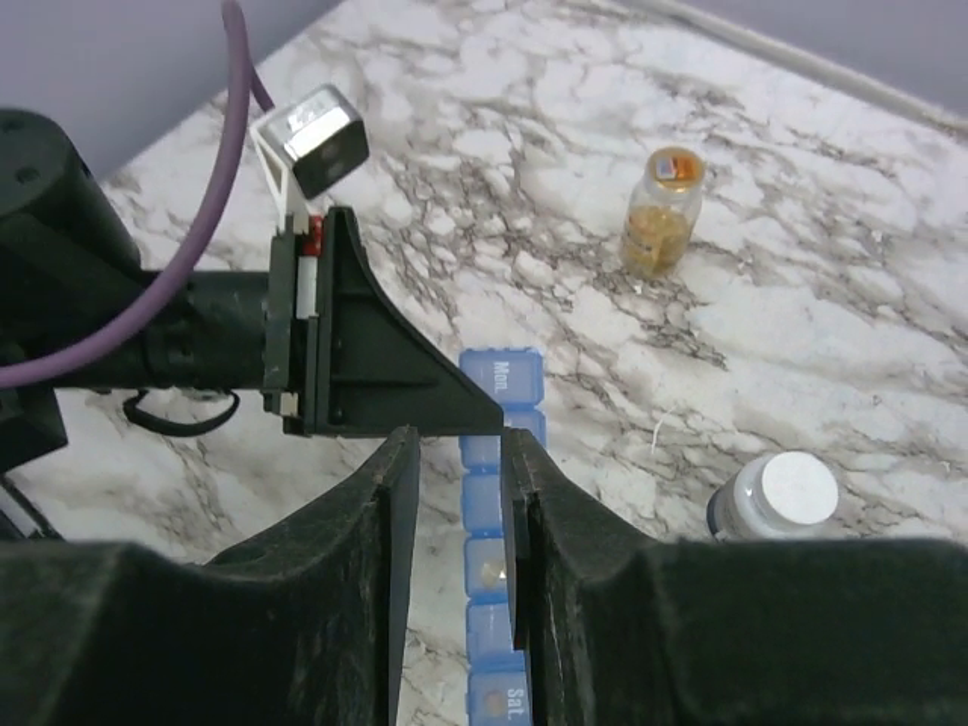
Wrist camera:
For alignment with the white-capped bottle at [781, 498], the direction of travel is right.
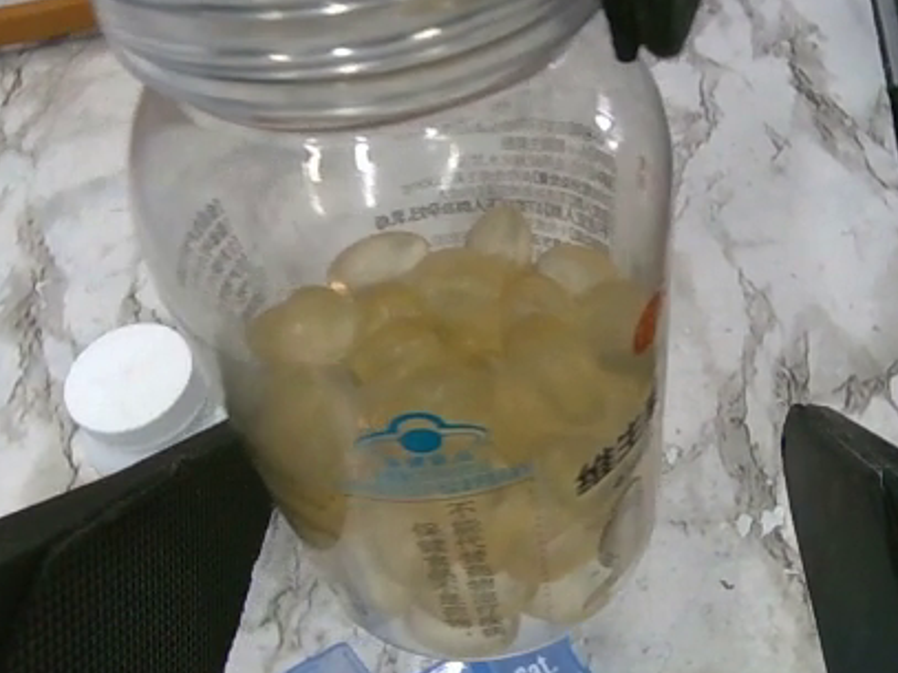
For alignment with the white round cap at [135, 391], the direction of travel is left.
